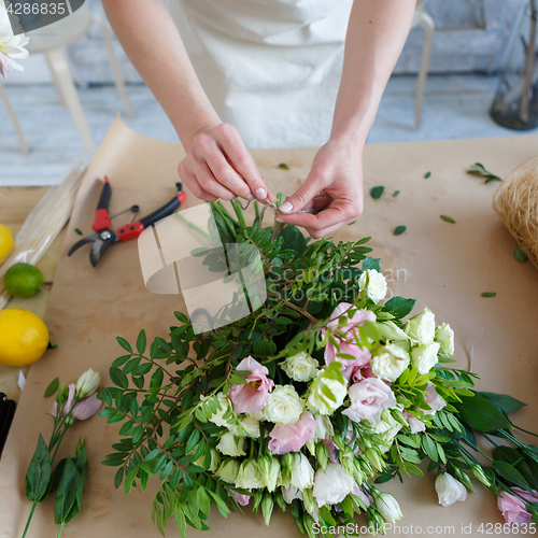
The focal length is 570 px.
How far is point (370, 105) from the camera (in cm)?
75.4
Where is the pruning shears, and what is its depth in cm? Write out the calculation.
Location: (125, 230)
Endpoints: (68, 252), (185, 193)
Span in the image = √((185 − 68)² + (252 − 193)²) = 131 px
Physical span ≈ 20.5 cm
Depth = focal length × physical span ÷ span in the image = 570 × 20.5 ÷ 131 = 89.2 cm
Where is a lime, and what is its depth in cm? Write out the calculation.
Location: (23, 280)
Endpoints: (3, 278), (42, 283)
Span in the image = √((42 − 3)² + (283 − 278)²) = 39 px
Physical span ≈ 5.6 cm
Depth = focal length × physical span ÷ span in the image = 570 × 5.6 ÷ 39 = 81.8 cm
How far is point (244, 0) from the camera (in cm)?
91.3
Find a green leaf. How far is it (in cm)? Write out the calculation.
Location: (38, 472)
Endpoints: (33, 500), (40, 434)
Span in the image = √((40 − 33)² + (500 − 434)²) = 66 px
Physical span ≈ 7.8 cm
Depth = focal length × physical span ÷ span in the image = 570 × 7.8 ÷ 66 = 67.4 cm
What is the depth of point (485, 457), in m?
0.681
